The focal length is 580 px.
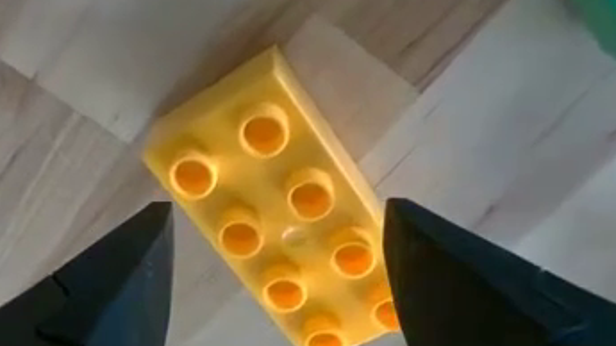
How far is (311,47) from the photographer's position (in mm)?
123

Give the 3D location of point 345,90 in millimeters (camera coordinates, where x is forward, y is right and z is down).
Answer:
(128, 8, -18)

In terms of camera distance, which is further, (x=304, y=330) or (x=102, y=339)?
(x=304, y=330)

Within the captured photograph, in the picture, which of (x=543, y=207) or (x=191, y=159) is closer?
(x=191, y=159)

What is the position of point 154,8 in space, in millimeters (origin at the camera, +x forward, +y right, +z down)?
(117, -32, -35)

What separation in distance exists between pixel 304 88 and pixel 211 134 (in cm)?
2.7

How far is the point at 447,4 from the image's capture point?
0.398 feet

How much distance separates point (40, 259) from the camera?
0.144 m

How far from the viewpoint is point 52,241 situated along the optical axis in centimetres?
14.2

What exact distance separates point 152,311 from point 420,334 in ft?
0.136

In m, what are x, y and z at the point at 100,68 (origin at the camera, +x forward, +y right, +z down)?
(0.122, -0.046, -0.023)

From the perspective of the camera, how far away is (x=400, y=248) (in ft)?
0.326

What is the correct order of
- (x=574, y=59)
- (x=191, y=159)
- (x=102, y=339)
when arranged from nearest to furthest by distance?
1. (x=102, y=339)
2. (x=191, y=159)
3. (x=574, y=59)

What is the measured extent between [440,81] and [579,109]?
3.1cm

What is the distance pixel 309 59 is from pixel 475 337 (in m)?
0.068

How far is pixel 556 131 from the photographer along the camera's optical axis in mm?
136

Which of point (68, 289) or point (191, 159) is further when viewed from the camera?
point (191, 159)

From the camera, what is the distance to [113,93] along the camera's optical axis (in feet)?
0.410

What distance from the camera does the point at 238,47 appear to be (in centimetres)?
12.2

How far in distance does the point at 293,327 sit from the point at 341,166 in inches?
1.54

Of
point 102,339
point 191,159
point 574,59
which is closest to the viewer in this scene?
point 102,339

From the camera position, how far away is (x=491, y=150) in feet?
0.451

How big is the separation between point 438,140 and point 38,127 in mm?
92
